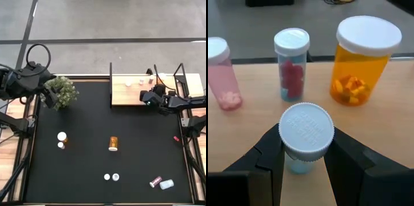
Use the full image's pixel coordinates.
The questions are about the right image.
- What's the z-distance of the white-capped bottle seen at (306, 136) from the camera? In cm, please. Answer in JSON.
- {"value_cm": 8.6}
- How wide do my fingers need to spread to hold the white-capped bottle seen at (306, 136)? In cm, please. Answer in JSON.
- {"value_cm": 2.4}
